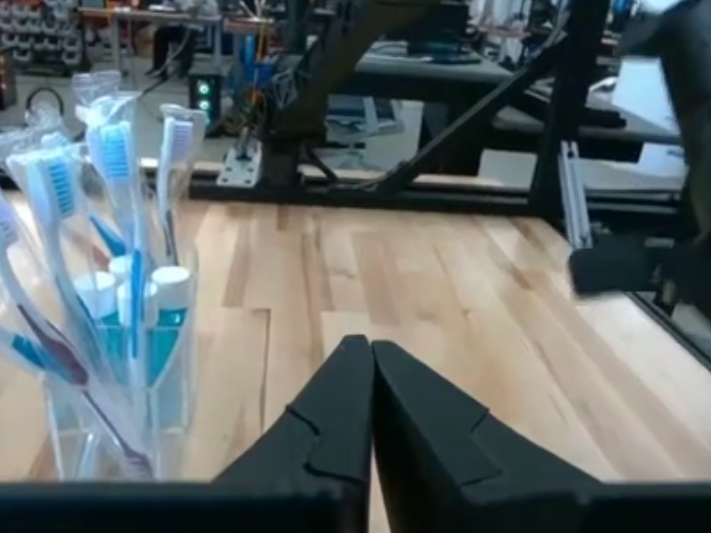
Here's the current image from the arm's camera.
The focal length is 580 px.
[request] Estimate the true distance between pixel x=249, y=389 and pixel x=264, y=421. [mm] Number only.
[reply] 29
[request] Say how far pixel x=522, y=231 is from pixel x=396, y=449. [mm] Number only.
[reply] 584
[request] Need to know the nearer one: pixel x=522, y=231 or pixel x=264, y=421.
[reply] pixel x=264, y=421
